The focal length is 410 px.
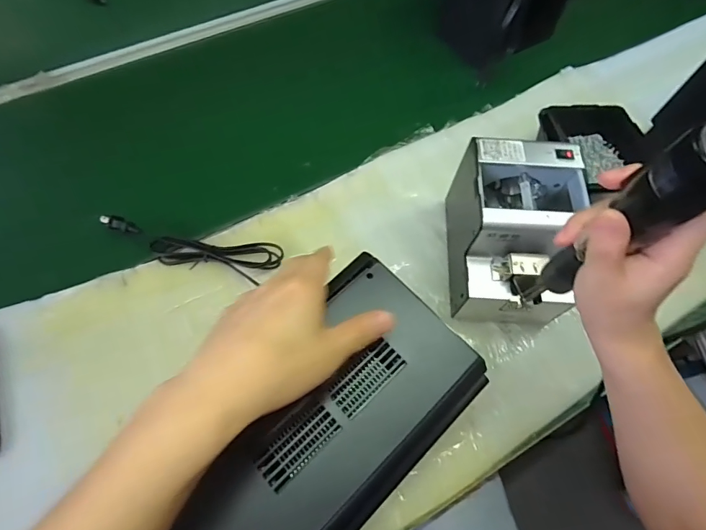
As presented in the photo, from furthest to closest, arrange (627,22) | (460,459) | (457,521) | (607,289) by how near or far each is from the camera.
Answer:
(627,22) → (457,521) → (460,459) → (607,289)

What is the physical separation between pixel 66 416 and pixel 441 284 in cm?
47.7

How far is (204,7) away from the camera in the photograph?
1.080m

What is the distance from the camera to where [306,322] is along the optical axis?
24.9 centimetres

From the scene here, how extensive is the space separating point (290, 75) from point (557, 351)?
664 millimetres

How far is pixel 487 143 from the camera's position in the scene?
474 mm

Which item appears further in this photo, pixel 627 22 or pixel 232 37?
pixel 627 22

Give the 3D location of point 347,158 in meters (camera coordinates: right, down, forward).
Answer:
(-0.011, -0.223, 0.863)

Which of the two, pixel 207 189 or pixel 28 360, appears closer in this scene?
pixel 28 360

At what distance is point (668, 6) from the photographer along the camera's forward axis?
1.009 meters

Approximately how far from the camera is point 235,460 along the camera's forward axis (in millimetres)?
266

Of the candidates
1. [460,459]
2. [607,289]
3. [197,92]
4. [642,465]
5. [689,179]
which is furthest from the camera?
[197,92]

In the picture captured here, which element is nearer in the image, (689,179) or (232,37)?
(689,179)

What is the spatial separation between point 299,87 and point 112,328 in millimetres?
549

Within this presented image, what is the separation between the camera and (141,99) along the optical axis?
2.250 ft

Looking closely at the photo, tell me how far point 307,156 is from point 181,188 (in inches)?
10.01

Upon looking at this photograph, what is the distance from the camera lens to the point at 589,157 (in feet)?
1.950

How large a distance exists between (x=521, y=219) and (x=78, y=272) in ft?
1.917

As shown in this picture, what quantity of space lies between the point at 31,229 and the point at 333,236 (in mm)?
394

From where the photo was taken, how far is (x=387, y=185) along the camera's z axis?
618 millimetres

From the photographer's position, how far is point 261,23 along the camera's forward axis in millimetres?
744

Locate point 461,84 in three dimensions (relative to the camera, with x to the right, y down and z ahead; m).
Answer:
(0.203, -0.337, 0.772)

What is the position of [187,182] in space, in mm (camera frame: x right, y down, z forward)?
(-297, -148, 743)
